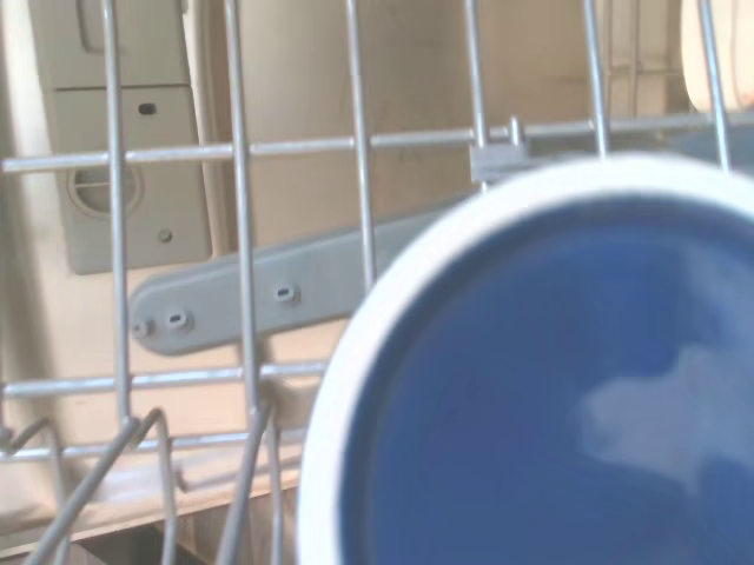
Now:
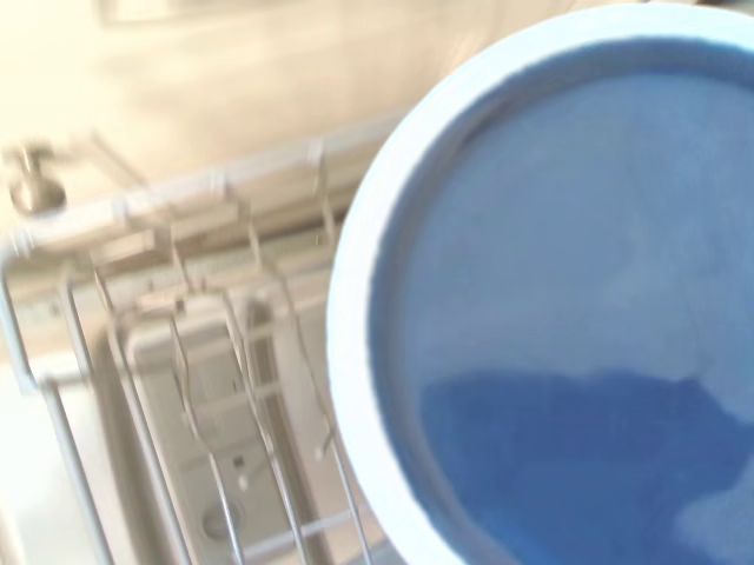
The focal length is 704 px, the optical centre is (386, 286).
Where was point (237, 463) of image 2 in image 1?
[145, 111]
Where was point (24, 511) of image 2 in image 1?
out of view
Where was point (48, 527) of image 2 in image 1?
out of view
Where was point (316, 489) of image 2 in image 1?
[257, 191]
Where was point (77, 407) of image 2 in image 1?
out of view
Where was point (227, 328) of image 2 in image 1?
out of view
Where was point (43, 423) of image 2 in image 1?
out of view
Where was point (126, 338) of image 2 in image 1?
out of view
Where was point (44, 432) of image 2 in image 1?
out of view
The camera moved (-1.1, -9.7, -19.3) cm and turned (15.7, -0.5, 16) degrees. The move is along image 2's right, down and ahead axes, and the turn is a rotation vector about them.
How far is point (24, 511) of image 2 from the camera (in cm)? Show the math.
In image 1: out of view, so can't triangulate
Depth ≈ 55.9 cm
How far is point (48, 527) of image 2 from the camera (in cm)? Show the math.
In image 1: out of view, so can't triangulate
Depth ≈ 56.1 cm
